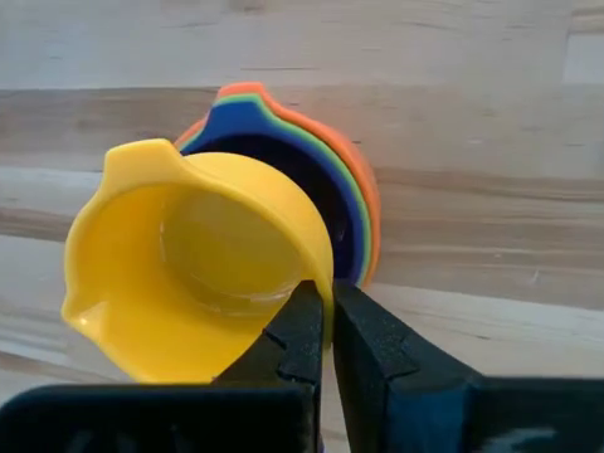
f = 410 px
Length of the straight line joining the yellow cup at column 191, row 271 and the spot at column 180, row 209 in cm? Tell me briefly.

roughly 2.3 cm

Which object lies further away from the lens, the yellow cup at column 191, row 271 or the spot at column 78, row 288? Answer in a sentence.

The farther one is the yellow cup at column 191, row 271.

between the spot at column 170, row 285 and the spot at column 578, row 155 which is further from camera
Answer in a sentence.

I think the spot at column 578, row 155.

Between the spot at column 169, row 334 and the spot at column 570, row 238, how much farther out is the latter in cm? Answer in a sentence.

It's 3.8 cm deeper.

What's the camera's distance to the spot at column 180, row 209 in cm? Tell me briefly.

Roughly 13.2 cm.

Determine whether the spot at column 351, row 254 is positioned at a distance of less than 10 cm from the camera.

no

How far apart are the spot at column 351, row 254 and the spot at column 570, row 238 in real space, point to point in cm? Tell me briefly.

9.5 cm

